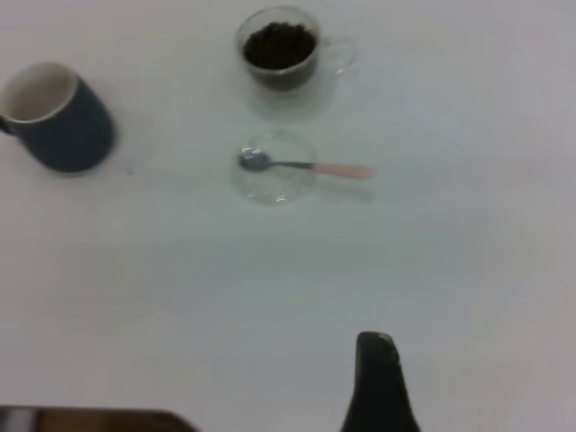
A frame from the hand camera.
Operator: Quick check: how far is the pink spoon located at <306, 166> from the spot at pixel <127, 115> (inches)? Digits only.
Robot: 8.6
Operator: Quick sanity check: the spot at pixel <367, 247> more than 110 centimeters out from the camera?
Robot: nope
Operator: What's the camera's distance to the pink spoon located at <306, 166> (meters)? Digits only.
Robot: 0.553
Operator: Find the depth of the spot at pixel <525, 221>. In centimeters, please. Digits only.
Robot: 49.6
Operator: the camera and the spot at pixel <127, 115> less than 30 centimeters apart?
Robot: nope
